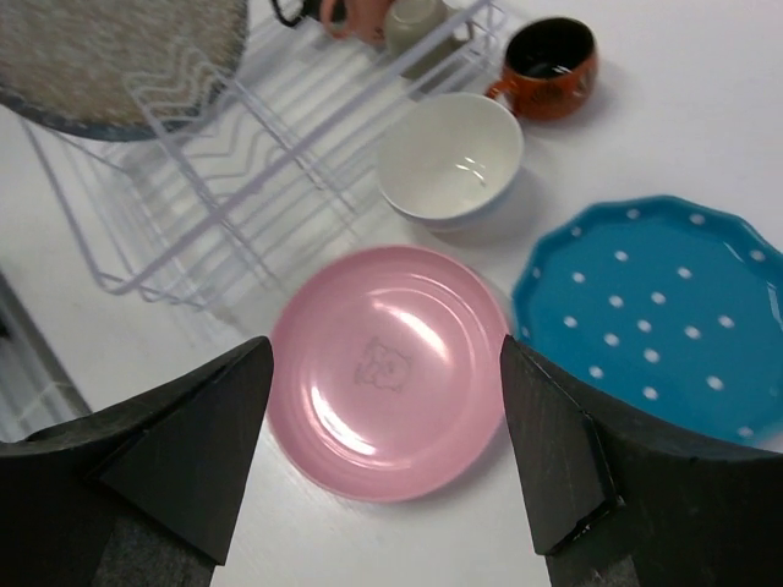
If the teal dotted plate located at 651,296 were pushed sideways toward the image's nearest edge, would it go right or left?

right

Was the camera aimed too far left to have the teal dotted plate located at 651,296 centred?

yes

